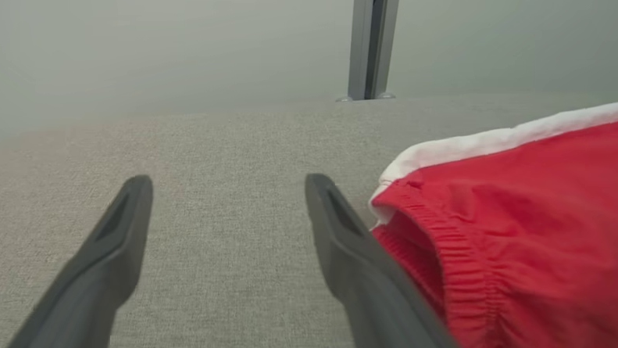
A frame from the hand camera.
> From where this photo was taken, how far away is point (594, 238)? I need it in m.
0.169 metres.
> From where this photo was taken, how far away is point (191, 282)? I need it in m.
0.219 metres.
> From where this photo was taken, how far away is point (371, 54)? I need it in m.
0.669 metres.
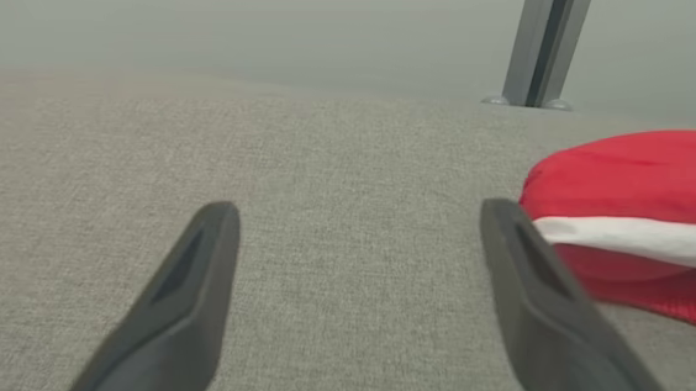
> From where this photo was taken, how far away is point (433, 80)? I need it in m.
0.667 metres.
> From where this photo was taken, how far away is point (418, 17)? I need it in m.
0.626 metres.
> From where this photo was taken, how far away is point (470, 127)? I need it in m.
0.373 metres.
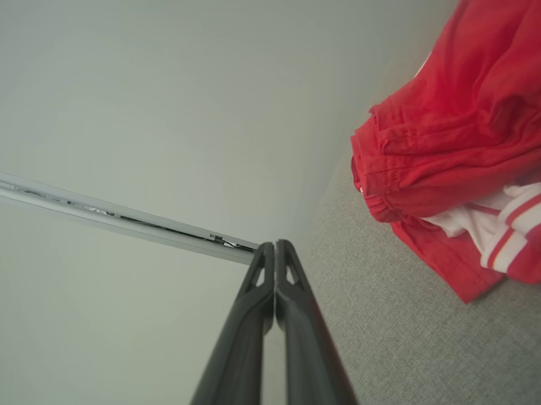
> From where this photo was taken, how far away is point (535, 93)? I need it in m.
0.103 metres.
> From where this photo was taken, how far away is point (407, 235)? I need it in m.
0.199 metres.
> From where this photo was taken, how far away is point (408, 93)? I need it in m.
0.189 metres.
